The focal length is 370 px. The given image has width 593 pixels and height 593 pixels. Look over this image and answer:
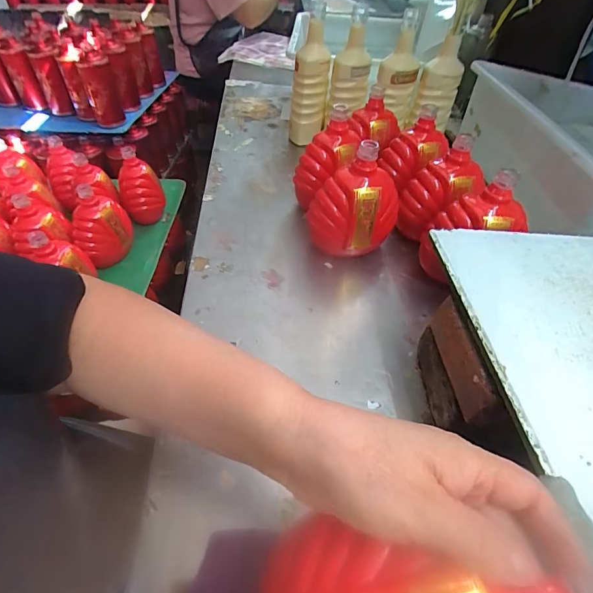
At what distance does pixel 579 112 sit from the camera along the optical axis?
0.78 metres

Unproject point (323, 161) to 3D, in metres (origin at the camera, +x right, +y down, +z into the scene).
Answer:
(0.045, -0.225, 0.602)

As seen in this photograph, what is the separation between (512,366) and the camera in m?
0.31

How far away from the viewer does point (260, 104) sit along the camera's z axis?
954 millimetres

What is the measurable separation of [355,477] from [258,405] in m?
0.06

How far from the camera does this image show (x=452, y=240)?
1.378 ft

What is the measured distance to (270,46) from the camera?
126.9 cm

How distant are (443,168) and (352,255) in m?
0.18

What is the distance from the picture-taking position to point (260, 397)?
0.21 m

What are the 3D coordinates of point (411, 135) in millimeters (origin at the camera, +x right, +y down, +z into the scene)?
(191, -267, 603)

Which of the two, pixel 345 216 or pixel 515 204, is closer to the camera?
pixel 515 204

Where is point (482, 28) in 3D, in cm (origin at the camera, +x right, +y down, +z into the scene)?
(40.3, -58.3, 78.8)

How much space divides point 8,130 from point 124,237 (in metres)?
0.60

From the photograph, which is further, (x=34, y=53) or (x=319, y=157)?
(x=34, y=53)

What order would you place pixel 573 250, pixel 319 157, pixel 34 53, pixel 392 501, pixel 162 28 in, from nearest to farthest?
pixel 392 501
pixel 573 250
pixel 319 157
pixel 34 53
pixel 162 28

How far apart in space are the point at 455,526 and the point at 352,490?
0.05 m

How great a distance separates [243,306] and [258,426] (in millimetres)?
291

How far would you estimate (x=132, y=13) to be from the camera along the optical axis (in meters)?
1.43

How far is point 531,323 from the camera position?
342mm

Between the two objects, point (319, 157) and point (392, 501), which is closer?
point (392, 501)

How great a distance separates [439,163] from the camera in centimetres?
55.0

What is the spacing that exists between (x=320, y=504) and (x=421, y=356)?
277mm

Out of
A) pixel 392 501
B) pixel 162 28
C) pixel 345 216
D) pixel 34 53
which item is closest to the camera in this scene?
pixel 392 501
